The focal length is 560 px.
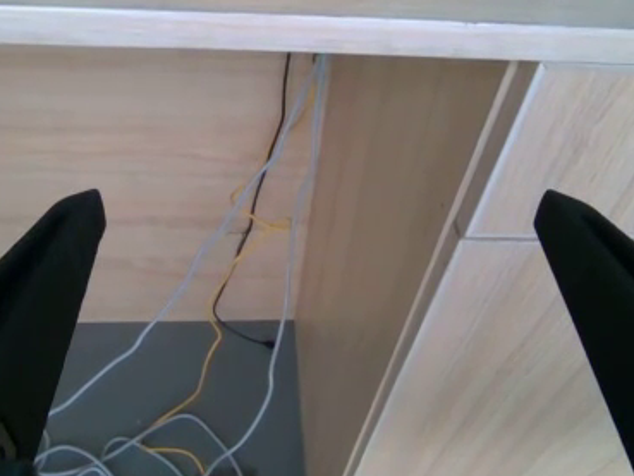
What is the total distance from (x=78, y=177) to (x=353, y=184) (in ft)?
1.63

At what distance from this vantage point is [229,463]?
40.92 inches

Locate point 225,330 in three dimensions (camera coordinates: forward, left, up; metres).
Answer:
(1.206, 0.200, -0.204)

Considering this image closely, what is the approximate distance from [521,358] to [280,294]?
700mm

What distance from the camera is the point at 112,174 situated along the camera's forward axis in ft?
2.96

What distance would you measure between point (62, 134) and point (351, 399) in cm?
58.3

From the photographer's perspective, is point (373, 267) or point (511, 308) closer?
point (511, 308)

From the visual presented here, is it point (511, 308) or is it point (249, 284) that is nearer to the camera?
point (511, 308)

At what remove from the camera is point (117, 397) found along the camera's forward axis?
1.10 meters

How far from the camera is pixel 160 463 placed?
1.03 metres

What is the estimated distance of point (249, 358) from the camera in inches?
46.18

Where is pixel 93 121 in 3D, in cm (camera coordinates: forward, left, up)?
(82.5, 34.0, 17.6)

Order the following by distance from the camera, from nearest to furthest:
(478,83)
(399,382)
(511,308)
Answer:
(478,83), (511,308), (399,382)

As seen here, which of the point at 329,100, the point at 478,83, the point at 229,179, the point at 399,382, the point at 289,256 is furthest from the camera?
the point at 289,256

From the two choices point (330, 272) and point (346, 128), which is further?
point (330, 272)

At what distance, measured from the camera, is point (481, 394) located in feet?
1.86

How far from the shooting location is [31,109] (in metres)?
0.80

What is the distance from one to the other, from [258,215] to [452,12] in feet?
2.46

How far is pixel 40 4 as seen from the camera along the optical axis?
9.52 inches

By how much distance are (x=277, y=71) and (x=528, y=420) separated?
1.795 feet

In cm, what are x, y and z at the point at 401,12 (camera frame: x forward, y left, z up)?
(26.1, -3.9, 10.4)

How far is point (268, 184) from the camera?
943 millimetres

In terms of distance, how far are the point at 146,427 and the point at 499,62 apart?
38.66 inches
